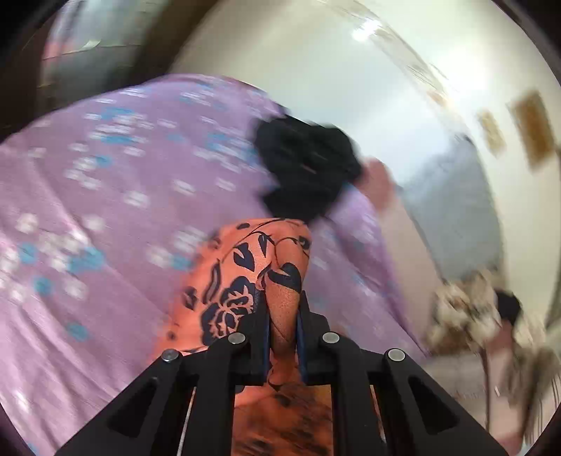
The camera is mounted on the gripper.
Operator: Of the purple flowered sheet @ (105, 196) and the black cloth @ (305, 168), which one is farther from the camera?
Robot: The black cloth
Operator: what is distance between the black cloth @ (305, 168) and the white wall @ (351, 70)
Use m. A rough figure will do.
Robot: 0.49 m
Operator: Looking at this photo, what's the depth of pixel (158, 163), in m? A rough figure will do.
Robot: 0.26 m
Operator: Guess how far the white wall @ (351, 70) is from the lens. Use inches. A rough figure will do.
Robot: 21 in
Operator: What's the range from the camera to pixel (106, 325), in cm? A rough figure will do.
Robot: 14 cm
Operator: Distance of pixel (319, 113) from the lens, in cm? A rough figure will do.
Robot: 67 cm
